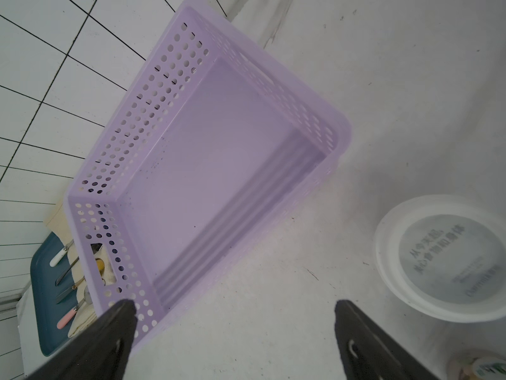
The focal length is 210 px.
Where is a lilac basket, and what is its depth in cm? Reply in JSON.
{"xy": [220, 140], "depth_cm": 30.7}
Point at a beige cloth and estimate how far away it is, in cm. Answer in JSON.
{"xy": [56, 220], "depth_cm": 46.1}
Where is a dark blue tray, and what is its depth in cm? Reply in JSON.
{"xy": [43, 275], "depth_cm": 52.2}
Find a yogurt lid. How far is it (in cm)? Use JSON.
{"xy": [454, 257], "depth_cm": 13.1}
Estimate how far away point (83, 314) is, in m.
0.393
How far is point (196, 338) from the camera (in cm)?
28.6
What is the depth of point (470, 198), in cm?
17.8
